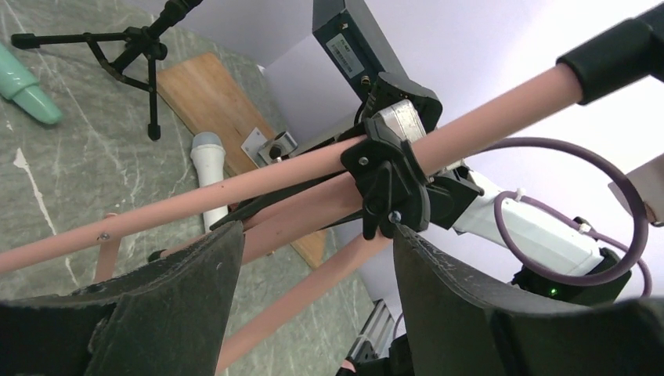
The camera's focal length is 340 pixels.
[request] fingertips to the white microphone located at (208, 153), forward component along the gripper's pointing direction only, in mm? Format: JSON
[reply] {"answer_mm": 270}
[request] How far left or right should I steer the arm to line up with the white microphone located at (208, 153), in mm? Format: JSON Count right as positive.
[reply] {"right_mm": -175}
